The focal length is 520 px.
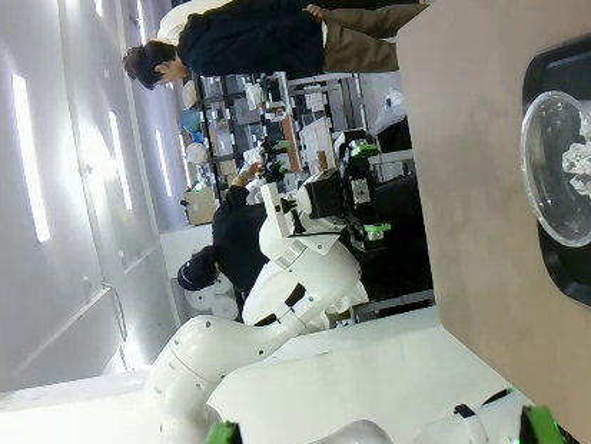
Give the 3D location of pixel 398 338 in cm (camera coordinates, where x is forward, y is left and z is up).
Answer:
(148.4, -30.1, -34.1)

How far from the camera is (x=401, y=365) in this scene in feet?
4.86

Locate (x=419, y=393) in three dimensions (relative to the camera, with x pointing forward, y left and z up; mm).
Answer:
(1487, -374, -515)

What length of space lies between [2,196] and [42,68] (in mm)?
1366

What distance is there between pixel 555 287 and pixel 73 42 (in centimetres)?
484.1

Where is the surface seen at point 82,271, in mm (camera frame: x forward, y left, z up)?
(3804, 1652, -354)

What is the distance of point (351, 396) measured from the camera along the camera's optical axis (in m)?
1.47

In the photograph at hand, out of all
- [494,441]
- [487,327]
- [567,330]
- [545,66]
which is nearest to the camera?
[545,66]

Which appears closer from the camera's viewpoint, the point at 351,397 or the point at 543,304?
the point at 543,304

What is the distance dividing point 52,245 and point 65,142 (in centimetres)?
98.0

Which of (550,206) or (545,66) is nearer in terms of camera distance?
(550,206)

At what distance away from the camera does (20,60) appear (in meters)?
3.36

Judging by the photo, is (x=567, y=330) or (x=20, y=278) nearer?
(x=567, y=330)

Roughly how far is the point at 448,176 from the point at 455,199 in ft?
0.16

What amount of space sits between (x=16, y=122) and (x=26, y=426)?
239.5cm

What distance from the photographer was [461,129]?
88.8cm

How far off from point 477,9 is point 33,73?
12.216ft

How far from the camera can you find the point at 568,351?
62.8cm

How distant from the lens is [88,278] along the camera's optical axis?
3907 millimetres

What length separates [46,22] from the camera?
3849 millimetres

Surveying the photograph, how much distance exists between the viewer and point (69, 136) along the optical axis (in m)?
4.08

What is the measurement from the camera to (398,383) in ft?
4.86

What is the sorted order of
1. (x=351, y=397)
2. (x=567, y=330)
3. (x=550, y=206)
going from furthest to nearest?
1. (x=351, y=397)
2. (x=567, y=330)
3. (x=550, y=206)
